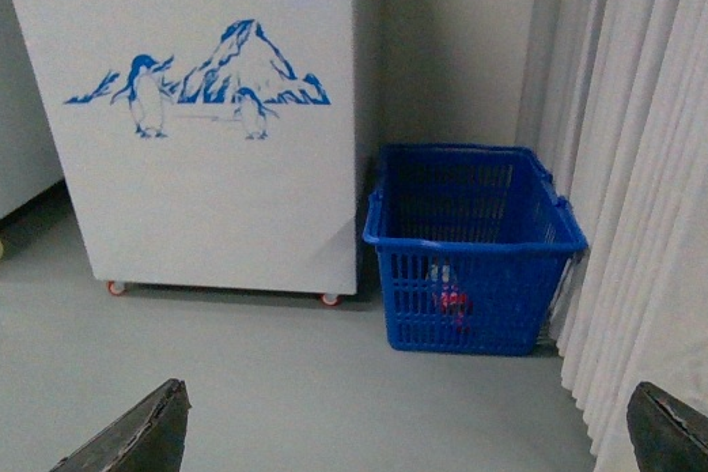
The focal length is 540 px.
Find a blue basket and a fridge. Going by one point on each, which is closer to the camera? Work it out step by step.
Blue basket: pixel (472, 231), depth ≈ 117.5 cm
Fridge: pixel (205, 76), depth ≈ 81.6 cm
Depths: 81.6 < 117.5
Closer: fridge
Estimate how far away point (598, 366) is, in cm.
73.1
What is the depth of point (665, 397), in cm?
9.3
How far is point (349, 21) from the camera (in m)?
0.760
